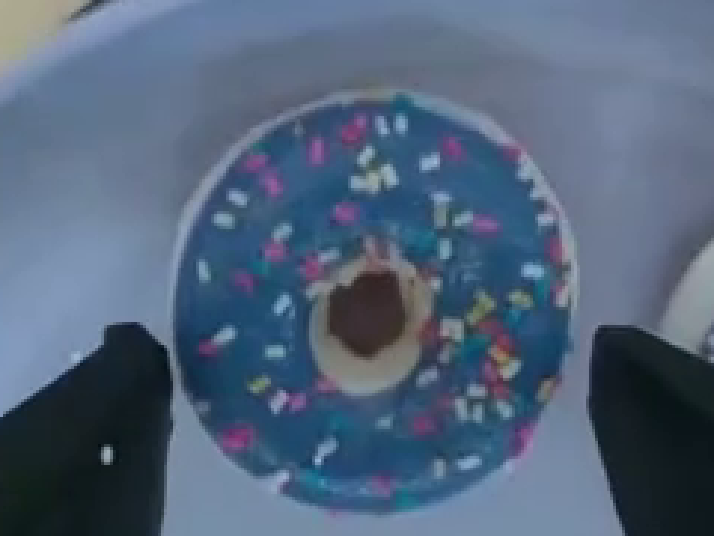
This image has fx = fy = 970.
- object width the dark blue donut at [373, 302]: 4 cm
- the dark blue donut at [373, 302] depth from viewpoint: 10 cm
